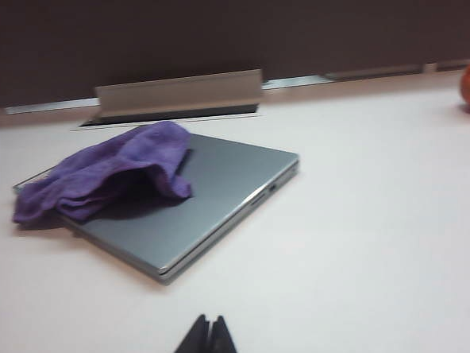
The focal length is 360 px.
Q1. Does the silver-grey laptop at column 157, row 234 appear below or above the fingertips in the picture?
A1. above

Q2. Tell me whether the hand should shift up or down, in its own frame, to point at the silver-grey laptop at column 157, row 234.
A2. down

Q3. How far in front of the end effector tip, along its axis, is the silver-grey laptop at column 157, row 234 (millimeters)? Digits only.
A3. 209

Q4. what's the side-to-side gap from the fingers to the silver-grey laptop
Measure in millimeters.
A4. left: 80

